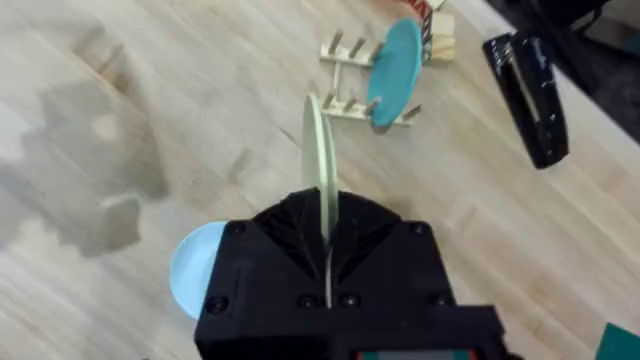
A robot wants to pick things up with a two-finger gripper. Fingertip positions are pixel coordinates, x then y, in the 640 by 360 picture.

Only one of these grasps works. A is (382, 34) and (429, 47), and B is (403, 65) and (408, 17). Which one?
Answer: A

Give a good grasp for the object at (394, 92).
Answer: [[381, 39], [429, 65]]

